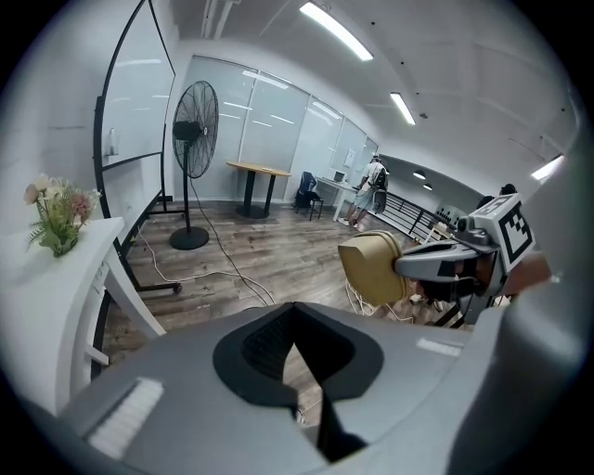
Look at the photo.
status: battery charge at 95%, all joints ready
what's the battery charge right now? the battery charge is at 95%.
Determine whether point (201, 223) is located at a distance greater than 110 cm from the camera. Reply YES or NO. YES.
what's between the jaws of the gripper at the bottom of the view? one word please nothing
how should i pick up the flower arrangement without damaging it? gently, from its base
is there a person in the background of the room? yes, someone is standing toward the back of the room.
Who's farther from the camera here, the standing fan at pixel (194, 129) or the spot at pixel (370, 268)? standing fan
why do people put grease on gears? grease cuts down friction and wear so the gears run smoothly.
